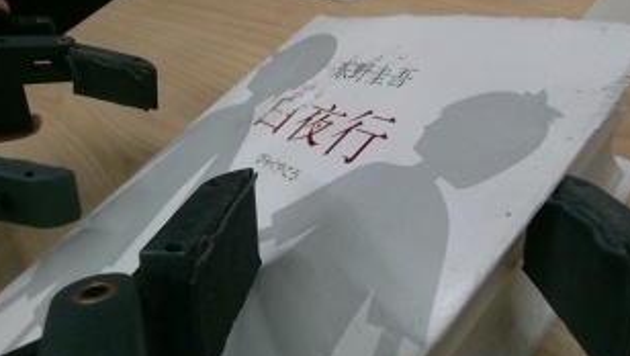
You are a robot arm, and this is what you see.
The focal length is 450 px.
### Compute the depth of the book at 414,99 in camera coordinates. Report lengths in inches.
The depth is 4.5 inches.

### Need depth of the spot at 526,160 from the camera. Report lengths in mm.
It's roughly 81 millimetres from the lens.

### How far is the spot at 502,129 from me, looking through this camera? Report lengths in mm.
Approximately 89 millimetres.

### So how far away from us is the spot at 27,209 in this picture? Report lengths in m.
Maybe 0.157 metres.

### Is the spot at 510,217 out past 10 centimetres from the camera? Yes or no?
no

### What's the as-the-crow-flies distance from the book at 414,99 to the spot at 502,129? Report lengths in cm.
Estimated: 3.1 centimetres.

